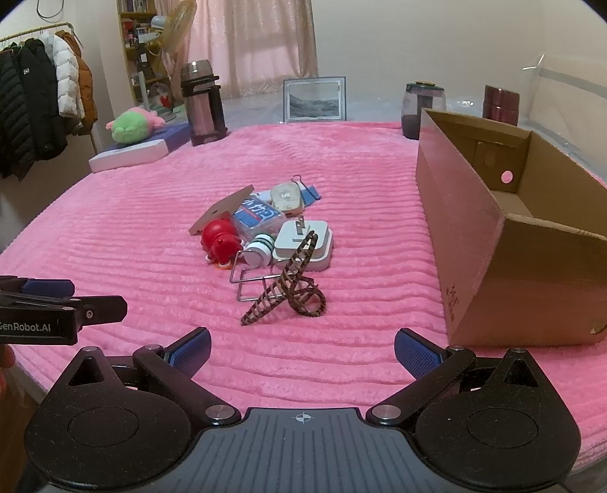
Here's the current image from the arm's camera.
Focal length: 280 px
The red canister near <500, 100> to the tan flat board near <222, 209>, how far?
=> Close to 0.764 m.
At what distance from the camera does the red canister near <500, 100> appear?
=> Looks like 0.538 m.
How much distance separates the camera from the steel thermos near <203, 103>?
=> Roughly 0.754 m from the viewpoint.
